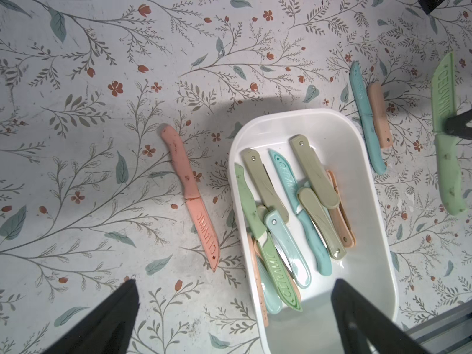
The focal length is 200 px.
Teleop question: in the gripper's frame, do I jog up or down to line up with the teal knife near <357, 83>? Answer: up
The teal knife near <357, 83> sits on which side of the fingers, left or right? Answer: right
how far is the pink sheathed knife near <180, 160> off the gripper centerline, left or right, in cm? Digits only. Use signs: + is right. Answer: -6
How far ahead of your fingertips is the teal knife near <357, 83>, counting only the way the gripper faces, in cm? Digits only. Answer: 28
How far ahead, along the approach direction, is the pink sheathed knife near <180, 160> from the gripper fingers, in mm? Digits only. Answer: 155
